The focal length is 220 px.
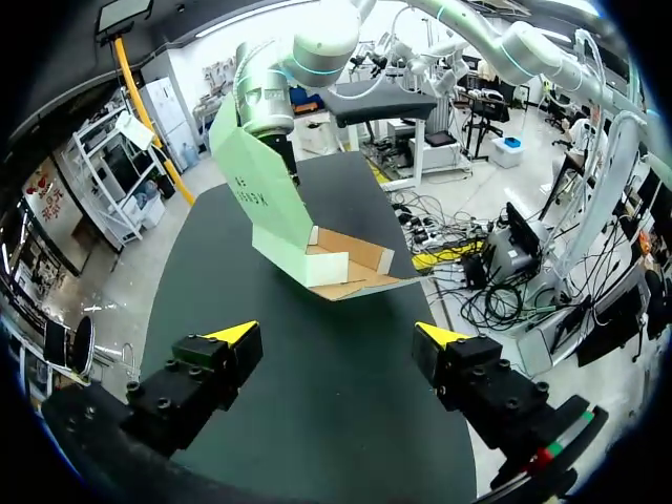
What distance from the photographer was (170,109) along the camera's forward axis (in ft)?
8.586

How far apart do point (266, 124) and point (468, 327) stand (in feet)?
3.661

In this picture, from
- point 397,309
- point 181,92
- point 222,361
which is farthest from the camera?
point 181,92

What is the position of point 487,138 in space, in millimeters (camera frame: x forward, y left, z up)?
(2268, -2057, 1488)

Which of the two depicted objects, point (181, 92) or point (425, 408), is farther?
point (181, 92)

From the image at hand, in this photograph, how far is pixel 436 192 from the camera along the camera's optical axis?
1695 mm

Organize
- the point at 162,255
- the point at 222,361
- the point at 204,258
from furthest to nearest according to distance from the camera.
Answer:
1. the point at 162,255
2. the point at 204,258
3. the point at 222,361

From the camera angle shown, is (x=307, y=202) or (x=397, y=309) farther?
(x=307, y=202)

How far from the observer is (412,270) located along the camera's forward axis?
41.2cm

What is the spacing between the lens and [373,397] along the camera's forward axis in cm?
27.8

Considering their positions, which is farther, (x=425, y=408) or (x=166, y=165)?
(x=166, y=165)

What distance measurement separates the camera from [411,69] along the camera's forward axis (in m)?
1.034

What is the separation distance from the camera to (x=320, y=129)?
205.3cm

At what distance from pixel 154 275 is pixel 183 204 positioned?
1150mm

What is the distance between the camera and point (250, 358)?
0.095 m

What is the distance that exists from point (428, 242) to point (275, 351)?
47.96 inches

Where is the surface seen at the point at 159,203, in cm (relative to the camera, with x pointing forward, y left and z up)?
(228.8, 247.0, 59.6)

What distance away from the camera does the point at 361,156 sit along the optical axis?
0.718 metres

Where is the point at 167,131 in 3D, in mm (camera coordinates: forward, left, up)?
(2624, 2978, 2003)

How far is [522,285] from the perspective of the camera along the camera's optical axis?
0.901 metres

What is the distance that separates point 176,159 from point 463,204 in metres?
4.305

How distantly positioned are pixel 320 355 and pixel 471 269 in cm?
105.4

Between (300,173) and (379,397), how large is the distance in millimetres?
664
